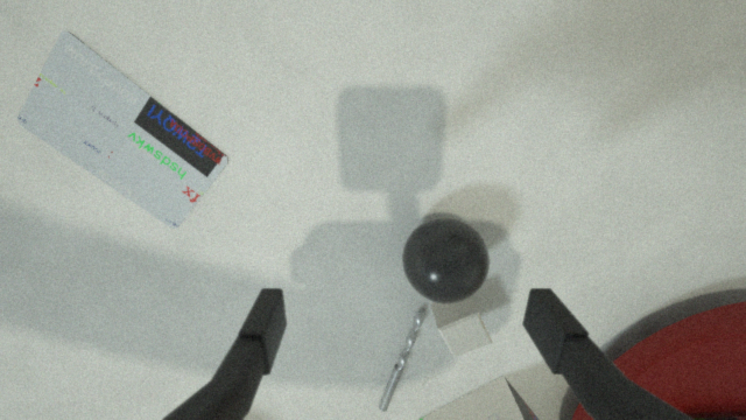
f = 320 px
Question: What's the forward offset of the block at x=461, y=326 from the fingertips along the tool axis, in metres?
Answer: 0.062 metres.

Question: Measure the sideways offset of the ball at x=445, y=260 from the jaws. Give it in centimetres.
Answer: Right: 2.3 centimetres.

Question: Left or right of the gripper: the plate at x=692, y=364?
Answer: Right.

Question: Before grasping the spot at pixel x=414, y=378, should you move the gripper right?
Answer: Yes.

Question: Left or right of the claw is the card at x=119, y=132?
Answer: Left.

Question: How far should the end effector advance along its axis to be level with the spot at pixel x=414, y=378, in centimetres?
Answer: 8.5 centimetres.

